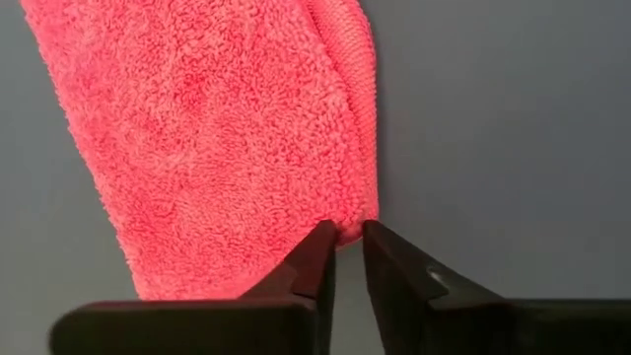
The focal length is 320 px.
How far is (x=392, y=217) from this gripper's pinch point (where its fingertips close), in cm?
2.9

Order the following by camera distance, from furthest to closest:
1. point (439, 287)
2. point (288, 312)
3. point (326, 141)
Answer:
1. point (326, 141)
2. point (439, 287)
3. point (288, 312)

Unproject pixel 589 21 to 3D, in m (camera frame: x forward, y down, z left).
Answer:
(0.107, -0.053, -0.091)

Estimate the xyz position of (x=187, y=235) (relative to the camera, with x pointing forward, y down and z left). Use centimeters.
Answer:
(13.3, 2.3, 5.4)

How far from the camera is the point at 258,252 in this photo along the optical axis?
0.124 meters

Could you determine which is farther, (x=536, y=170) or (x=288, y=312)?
(x=536, y=170)

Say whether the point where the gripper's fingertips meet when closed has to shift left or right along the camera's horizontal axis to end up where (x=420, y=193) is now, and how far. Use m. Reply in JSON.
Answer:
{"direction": "right", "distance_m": 0.031}

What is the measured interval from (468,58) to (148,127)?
0.128 m

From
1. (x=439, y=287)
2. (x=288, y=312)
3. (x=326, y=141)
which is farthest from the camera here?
(x=326, y=141)

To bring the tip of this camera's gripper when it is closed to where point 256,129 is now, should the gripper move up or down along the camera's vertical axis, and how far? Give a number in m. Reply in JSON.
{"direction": "up", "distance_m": 0.037}

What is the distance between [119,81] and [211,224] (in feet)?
0.229

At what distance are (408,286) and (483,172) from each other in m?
0.074

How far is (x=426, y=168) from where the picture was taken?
0.126 metres

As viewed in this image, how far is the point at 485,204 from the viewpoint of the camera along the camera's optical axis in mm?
119

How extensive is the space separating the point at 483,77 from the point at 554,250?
2.66 inches

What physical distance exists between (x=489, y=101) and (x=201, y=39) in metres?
0.109

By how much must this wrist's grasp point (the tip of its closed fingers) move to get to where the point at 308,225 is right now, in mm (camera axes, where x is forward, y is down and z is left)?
(7, -2, 14)

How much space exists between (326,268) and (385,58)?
0.089 m

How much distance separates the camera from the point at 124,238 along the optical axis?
142 millimetres

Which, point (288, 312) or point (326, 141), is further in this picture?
point (326, 141)

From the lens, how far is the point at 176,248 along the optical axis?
13.5 centimetres

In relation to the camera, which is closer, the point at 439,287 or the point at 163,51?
the point at 439,287

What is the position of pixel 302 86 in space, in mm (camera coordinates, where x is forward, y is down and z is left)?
(111, -32, 6)

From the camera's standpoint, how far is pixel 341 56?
0.110 metres

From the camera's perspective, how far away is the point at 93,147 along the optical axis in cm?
13.9

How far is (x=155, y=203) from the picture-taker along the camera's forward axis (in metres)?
0.135

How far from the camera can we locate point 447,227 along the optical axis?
0.124 meters
